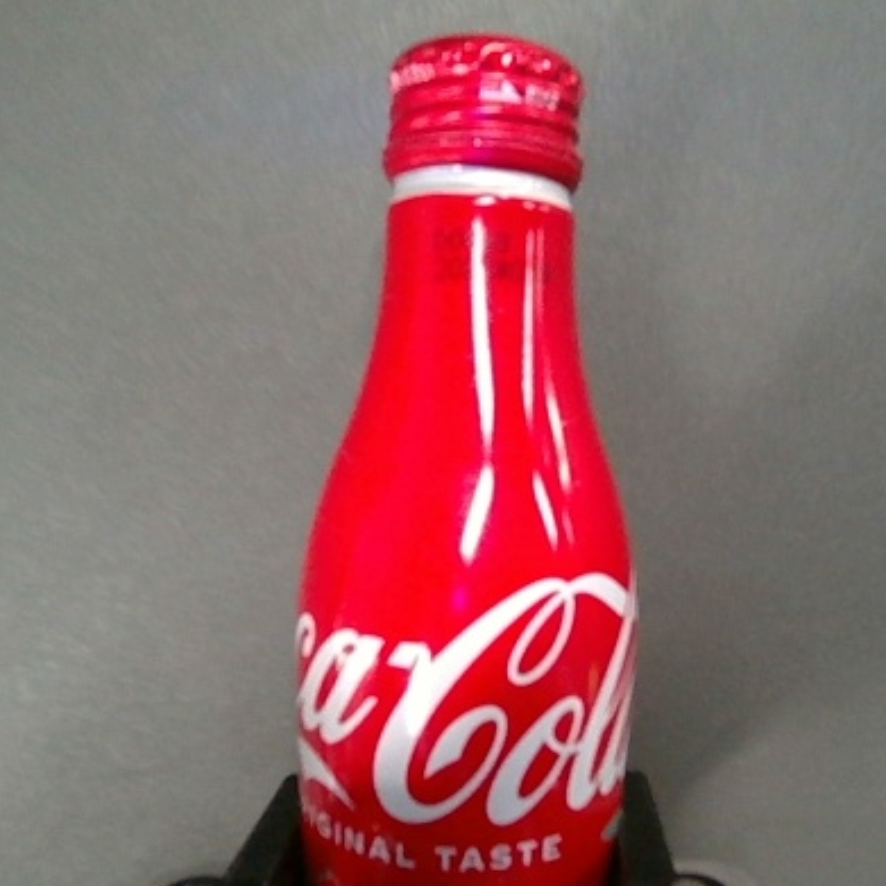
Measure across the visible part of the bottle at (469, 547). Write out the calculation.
Actual span ≈ 4.2 cm
Edges: (309, 547), (628, 547)
Span in pixels = 628 − 309 = 319 px
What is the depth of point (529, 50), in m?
0.105
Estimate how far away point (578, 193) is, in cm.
15.2
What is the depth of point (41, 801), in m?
0.158
